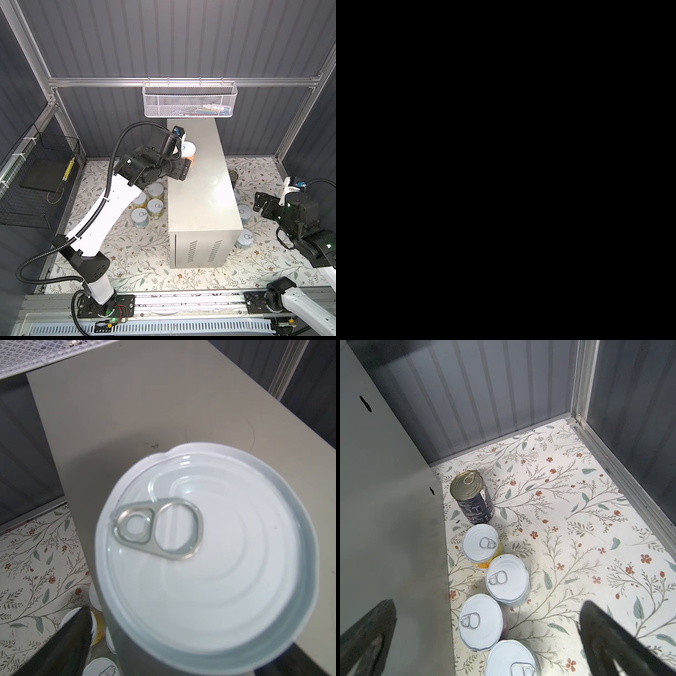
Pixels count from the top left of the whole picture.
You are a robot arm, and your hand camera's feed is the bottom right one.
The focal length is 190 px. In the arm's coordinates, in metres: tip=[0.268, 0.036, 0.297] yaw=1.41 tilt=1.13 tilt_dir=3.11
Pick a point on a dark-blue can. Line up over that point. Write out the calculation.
Dark-blue can: at (474, 502)
Spot straight below the gripper: (529, 642)
Gap right in the picture: about -0.075 m
Gap up in the picture: about 0.220 m
Picture right, in the arm's axes = (cos(yaw), sin(yaw)) = (cos(1.41), sin(1.41)) = (0.160, 0.987)
Picture up, in the arm's axes = (-sin(yaw), cos(yaw)) = (-0.987, 0.160)
Move = gap right * picture right + gap up * picture up = -0.075 * (0.160, 0.987) + 0.220 * (-0.987, 0.160) = (-0.229, -0.039) m
Goal = tip + move = (0.268, 0.036) + (-0.229, -0.039) = (0.039, -0.003) m
Length of the move = sqrt((-0.229)^2 + (-0.039)^2) = 0.232 m
Lined up before moving (within 0.02 m)? 0.232 >= 0.02, so no
